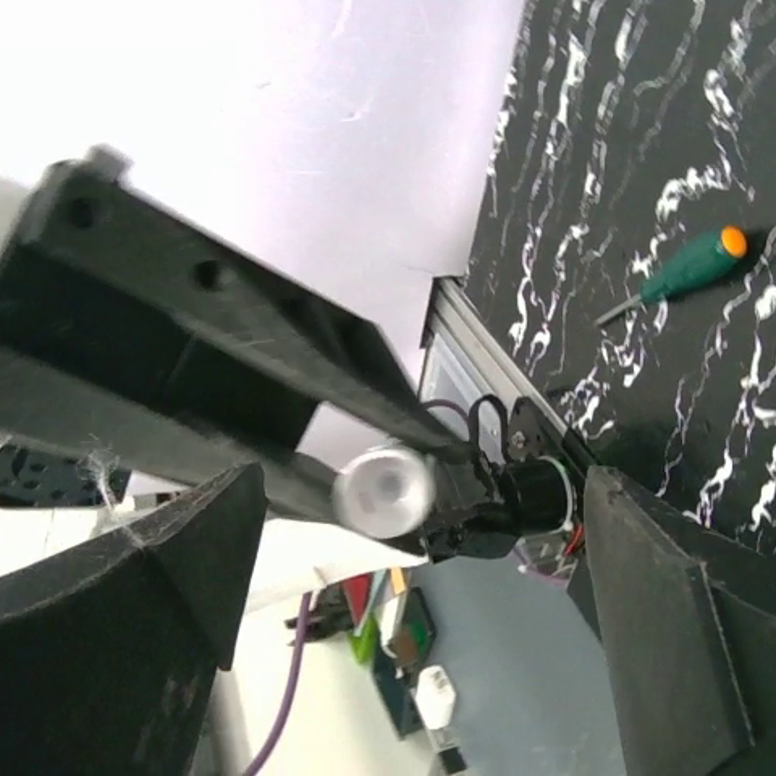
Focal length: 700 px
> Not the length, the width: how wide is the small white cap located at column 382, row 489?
0.9 in
